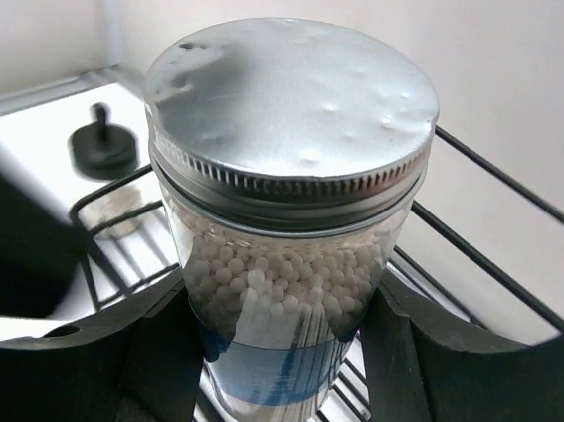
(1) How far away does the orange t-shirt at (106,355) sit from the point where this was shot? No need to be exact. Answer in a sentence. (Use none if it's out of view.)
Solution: none
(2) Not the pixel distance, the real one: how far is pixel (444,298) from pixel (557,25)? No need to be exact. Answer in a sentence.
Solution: The straight-line distance between pixel (444,298) and pixel (557,25) is 0.32 metres.
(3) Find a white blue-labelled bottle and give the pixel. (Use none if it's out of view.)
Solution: (286,305)
